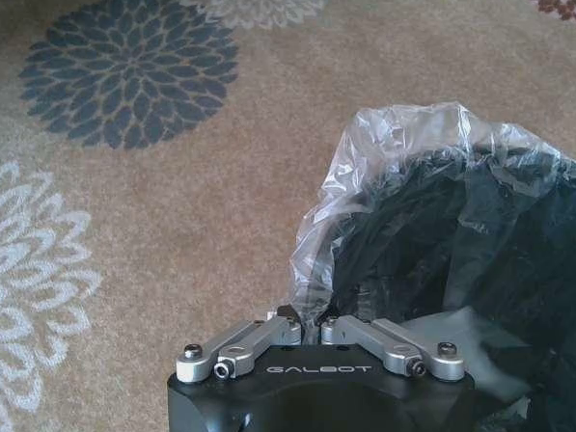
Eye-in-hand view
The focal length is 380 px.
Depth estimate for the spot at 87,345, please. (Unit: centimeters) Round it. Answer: 47
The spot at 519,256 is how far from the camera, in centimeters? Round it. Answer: 23
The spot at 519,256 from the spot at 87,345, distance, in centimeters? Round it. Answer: 48
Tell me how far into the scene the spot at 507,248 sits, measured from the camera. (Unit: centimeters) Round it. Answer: 23
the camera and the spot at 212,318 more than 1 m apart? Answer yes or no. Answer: no
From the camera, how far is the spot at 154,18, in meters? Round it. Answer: 0.73
